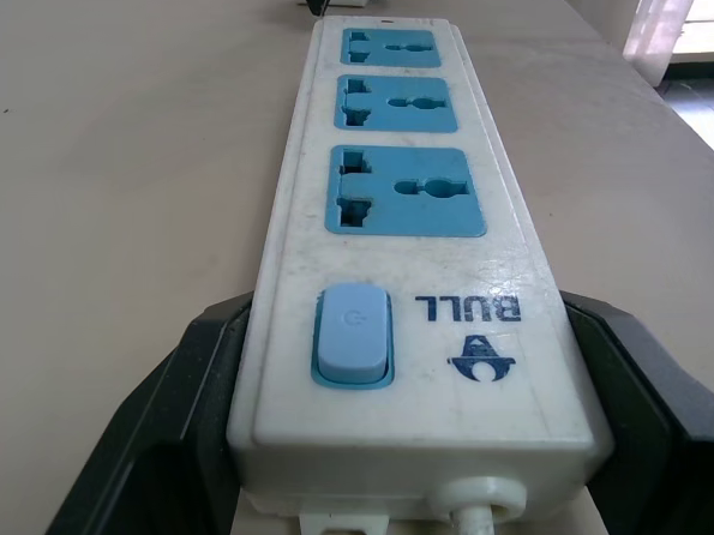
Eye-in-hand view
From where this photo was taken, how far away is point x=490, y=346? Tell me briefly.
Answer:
Seen from the camera, point x=490, y=346 lies at a depth of 7.7cm.
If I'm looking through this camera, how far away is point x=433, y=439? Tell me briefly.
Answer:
The z-distance from the camera to point x=433, y=439 is 6.6cm.
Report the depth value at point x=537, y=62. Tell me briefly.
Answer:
The z-distance from the camera to point x=537, y=62 is 22.2cm.
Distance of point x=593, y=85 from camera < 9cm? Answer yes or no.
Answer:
No
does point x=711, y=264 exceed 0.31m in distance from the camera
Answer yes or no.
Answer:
No
